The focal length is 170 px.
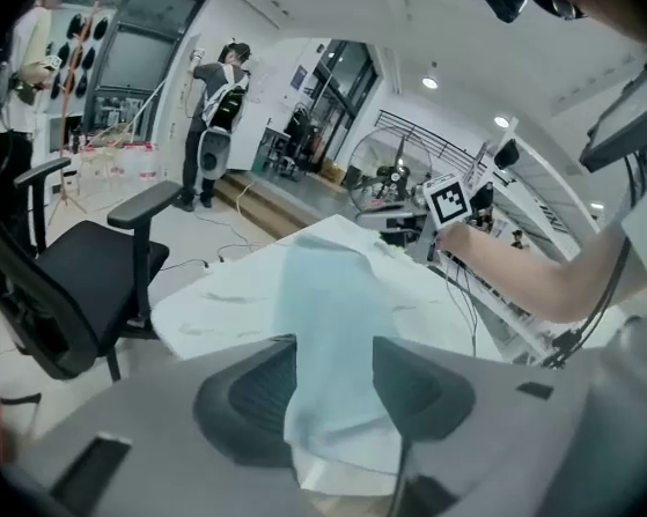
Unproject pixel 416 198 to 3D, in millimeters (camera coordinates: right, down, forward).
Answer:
(162, -106, 274)

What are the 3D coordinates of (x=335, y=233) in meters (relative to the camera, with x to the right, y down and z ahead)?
(0.035, -0.078, 0.529)

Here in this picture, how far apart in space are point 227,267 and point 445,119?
314.92 inches

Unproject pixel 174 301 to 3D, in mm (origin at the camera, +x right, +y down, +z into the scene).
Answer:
(-166, 48, 159)

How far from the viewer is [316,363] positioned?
0.584ft

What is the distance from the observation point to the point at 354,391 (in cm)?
16.4

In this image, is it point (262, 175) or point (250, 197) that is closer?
point (250, 197)

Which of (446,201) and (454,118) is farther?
(454,118)

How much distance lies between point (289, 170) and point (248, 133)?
4.768 feet

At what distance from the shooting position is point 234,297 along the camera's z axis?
205mm

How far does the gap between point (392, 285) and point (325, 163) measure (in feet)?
19.647

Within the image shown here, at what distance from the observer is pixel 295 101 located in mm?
2766

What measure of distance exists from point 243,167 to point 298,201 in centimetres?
112.3

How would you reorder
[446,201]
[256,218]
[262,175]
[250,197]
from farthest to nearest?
[262,175] > [250,197] > [256,218] > [446,201]

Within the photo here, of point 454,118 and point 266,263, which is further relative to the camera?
point 454,118

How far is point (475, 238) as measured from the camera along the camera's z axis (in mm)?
250

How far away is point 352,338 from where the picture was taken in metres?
0.224

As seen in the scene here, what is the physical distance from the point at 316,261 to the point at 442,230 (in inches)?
9.19

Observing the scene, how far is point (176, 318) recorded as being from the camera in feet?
0.483

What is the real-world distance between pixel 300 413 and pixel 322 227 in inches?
18.13

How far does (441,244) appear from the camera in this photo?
28.6 centimetres

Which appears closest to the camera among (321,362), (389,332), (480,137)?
(321,362)

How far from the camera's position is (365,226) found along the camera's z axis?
0.306 metres
